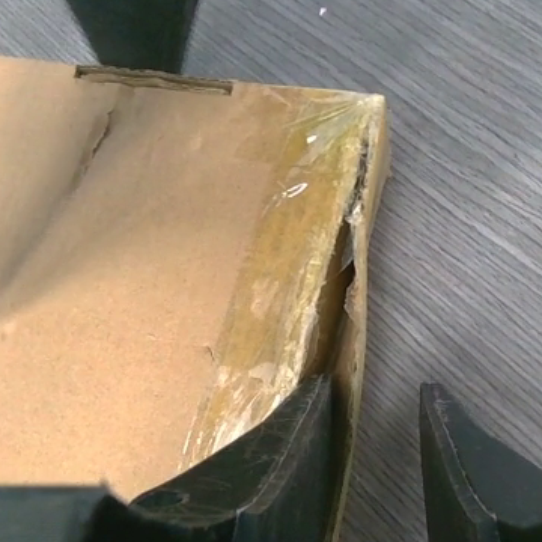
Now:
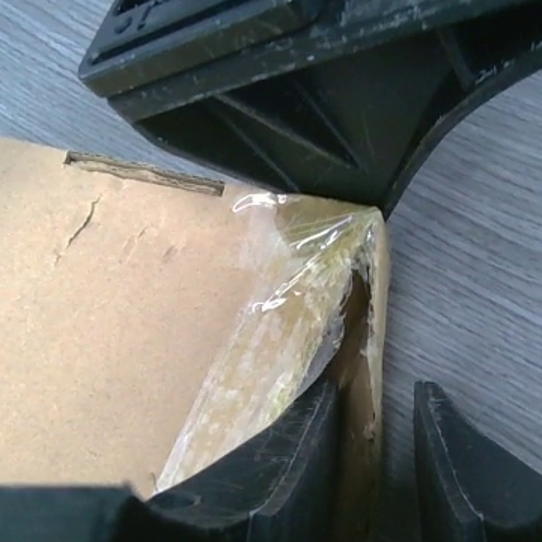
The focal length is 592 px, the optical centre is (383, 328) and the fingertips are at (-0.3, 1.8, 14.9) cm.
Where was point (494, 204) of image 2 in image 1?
[447, 100]
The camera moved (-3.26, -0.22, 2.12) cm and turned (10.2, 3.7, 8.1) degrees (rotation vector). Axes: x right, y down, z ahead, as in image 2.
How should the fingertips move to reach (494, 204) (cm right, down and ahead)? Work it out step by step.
Same point in image 1: (447, 100)
Lens distortion: small
Without the rotation = (447, 100) rotated by (-10.2, -3.7, -8.1) degrees = (383, 211)
Shift in x = 383 - 494 = -111 px
Pixels from centre = 383 - 383 = 0 px
Depth = (focal length × move right - pixels from centre × move ahead) / shift = (592 × (-3.26) - 0 × 2.12) / (-111) = (-1929.92 - 0) / (-111) = -1929.92 / (-111) = 17.4 cm
Right of the camera = (x - centre x) × depth / focal length = (494 - 383) × 17.4 / 592 = 3.3 cm
Down from the camera = (y - centre y) × depth / focal length = (204 - 328) × 17.4 / 592 = -3.6 cm
From the fingertips = (right, down, depth) - fingertips = (3.3, -3.6, 17.4) - (-0.3, 1.8, 14.9) = (3.6, -5.4, 2.5) cm
If I closed now, would that point be between the fingertips? no
